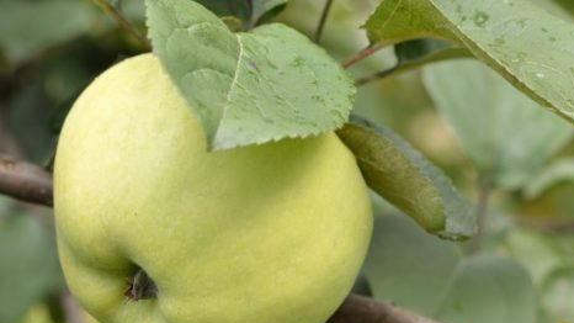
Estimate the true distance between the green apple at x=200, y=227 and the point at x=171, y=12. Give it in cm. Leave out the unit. 5.1
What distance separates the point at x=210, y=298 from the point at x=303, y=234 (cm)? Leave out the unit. 2.8
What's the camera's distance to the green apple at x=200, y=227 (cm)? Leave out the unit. 40.3
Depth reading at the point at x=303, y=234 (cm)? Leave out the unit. 41.4
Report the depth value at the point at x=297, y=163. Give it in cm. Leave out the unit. 41.1
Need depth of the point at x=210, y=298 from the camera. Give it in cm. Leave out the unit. 41.3
